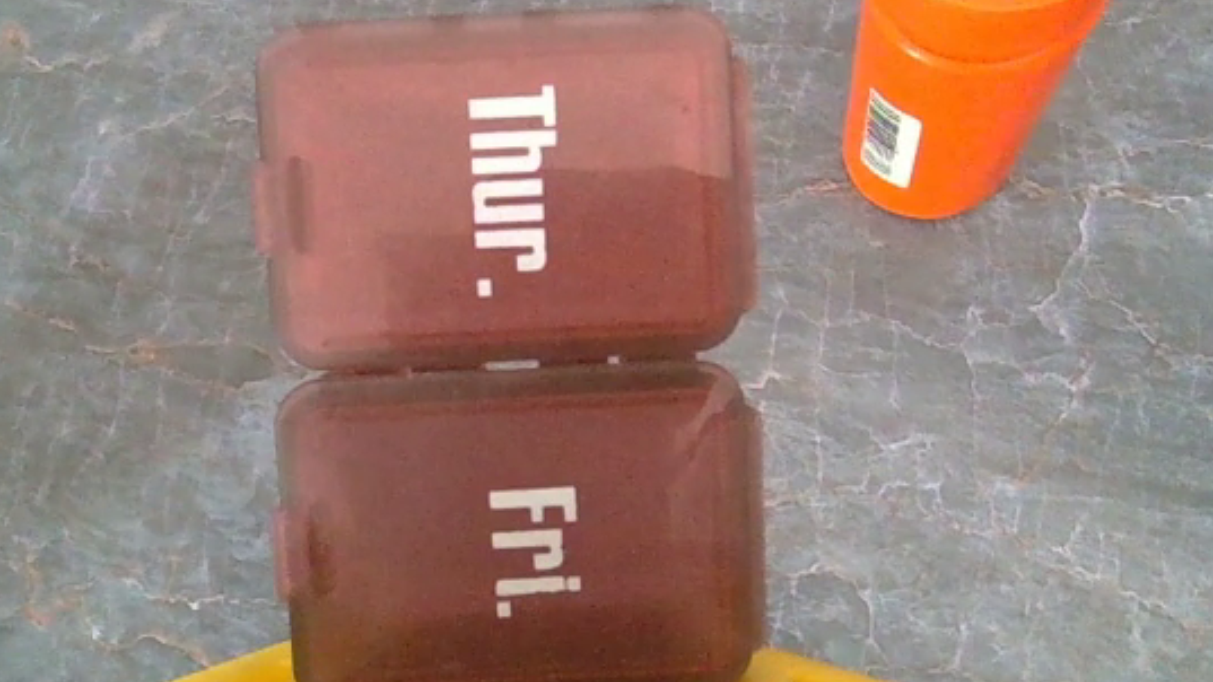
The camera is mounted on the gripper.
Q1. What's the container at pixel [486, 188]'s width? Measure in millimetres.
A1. 27 millimetres

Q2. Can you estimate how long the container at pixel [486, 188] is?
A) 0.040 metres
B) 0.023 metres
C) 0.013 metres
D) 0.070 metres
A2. A

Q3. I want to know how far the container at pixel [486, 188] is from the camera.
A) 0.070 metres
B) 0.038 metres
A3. A

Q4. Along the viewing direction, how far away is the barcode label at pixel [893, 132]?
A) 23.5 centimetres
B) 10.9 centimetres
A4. A

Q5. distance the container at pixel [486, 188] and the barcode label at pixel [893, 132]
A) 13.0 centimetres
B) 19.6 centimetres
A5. B

